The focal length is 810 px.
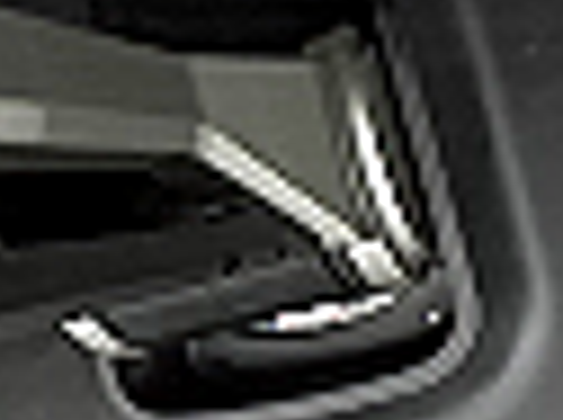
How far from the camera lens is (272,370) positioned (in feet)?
1.732

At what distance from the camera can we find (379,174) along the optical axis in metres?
0.409

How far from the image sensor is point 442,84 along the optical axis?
468 millimetres

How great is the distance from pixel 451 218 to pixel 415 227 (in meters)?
0.025

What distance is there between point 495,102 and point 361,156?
0.103m

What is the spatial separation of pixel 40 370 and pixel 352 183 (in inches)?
12.34

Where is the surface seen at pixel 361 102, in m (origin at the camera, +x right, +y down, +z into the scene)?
(0.041, -0.054, 0.411)

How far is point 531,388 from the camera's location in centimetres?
44.5

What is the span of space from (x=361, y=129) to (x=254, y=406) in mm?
197

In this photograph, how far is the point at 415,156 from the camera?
1.474 ft

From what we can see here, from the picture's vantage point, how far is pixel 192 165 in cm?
32.2

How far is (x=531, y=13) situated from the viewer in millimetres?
452

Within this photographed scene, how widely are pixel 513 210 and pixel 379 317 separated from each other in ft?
0.342

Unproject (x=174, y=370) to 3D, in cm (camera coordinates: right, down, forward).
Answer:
(-7.4, 11.2, 56.5)

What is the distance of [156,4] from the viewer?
552 mm

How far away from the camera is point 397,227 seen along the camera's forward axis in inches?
16.46

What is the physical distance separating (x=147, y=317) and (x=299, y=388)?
0.106 metres

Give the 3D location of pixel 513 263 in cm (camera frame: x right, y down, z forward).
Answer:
(13.2, 3.0, 45.0)
